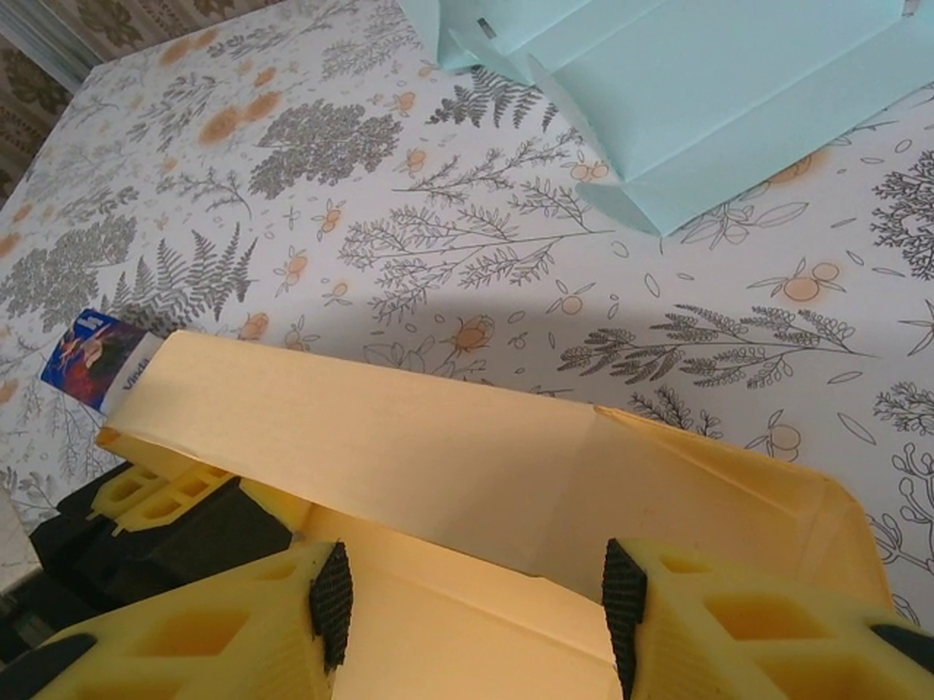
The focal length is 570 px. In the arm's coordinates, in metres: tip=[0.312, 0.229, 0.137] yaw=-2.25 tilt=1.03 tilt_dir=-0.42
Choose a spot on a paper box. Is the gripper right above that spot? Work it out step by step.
Paper box: pixel (520, 481)
Going straight down, the gripper lands at: (510, 580)
Offset right in the picture: about 0.002 m
Offset up in the picture: about 0.018 m
Picture right, in the arm's axes = (cos(yaw), sin(yaw)) = (cos(-2.25), sin(-2.25)) = (-0.628, -0.778)
Picture up, in the arm's axes = (-sin(yaw), cos(yaw)) = (0.778, -0.628)
Move = offset right * picture right + offset up * picture up = 0.002 * (-0.628, -0.778) + 0.018 * (0.778, -0.628) = (0.013, -0.013) m
Goal = tip + move = (0.312, 0.229) + (0.013, -0.013) = (0.325, 0.216) m
Distance to move = sqrt(0.013^2 + (-0.013)^2) = 0.018 m
Lined up (within 0.02 m)? 0.018 < 0.02, so yes
